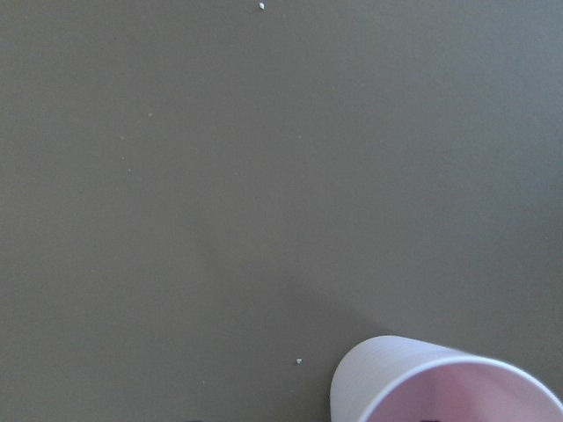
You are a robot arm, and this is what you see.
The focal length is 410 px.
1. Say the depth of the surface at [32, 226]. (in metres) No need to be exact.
The depth at the surface at [32, 226] is 0.20 meters.
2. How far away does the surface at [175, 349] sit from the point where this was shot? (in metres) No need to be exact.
The depth at the surface at [175, 349] is 0.20 meters.
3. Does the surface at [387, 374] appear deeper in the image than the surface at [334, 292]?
No
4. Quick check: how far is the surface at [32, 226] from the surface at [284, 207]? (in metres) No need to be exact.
The distance from the surface at [32, 226] to the surface at [284, 207] is 0.12 meters.
